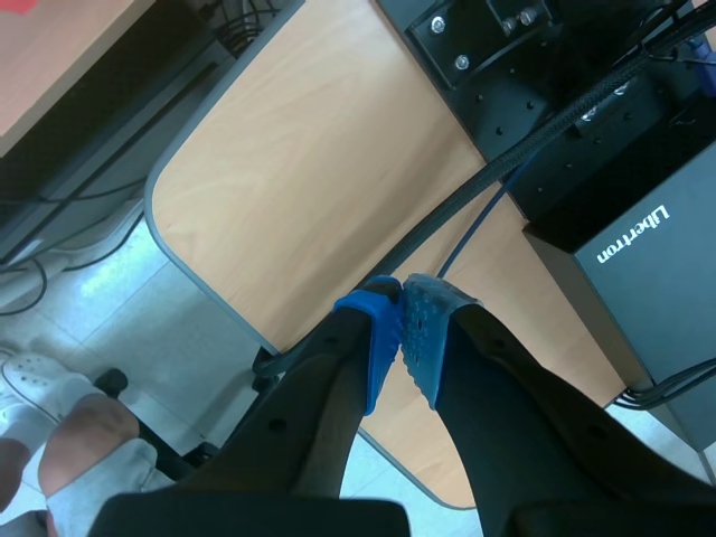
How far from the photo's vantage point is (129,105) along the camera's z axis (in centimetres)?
47.1

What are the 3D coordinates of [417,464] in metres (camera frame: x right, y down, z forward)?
(0.057, 0.190, 0.444)

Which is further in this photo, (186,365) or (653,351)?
(186,365)

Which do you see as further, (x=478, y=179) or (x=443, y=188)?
(x=443, y=188)

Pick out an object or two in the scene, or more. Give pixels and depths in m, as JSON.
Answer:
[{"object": "wooden desk", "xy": [323, 168], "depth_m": 0.339}, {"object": "black box", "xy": [642, 235], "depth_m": 0.308}]

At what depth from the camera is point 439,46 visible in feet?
1.019

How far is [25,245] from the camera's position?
0.600 m

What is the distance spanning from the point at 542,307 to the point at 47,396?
1.127 meters

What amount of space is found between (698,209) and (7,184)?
61.4 cm

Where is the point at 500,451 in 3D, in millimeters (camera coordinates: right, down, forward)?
(25, 32, 80)

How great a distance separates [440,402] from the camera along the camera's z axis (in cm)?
10.8

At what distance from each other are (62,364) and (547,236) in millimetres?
1208

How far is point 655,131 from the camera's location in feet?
1.134

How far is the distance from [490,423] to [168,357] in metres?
1.198

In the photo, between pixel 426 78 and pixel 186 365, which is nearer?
pixel 426 78

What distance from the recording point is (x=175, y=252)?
0.345 metres

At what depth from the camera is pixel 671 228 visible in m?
0.309

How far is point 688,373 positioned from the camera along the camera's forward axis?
317 millimetres
